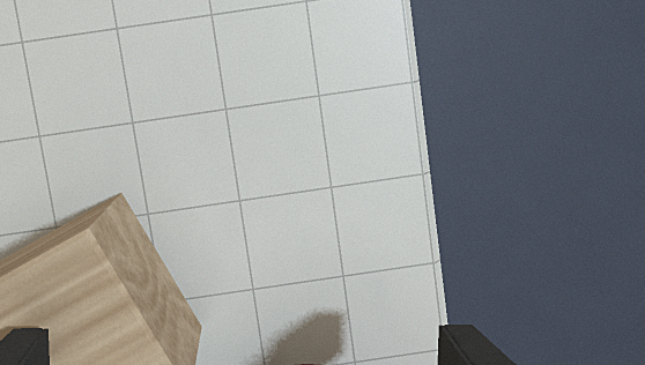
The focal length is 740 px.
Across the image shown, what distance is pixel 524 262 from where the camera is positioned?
1.004 m

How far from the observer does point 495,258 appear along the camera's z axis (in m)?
0.999

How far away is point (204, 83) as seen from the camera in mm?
200

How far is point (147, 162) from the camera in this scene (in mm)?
202

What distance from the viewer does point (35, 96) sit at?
19.6 cm

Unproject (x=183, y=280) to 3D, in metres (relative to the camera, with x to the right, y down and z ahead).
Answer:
(-0.040, 0.028, 0.209)

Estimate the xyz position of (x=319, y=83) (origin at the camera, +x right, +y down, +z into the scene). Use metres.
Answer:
(-0.001, -0.027, 0.203)

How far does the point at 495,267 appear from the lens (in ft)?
3.286

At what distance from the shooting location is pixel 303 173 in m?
0.207

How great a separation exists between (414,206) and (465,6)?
777mm

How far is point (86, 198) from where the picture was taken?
202 mm

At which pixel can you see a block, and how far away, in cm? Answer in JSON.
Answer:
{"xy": [88, 317], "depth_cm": 16.3}
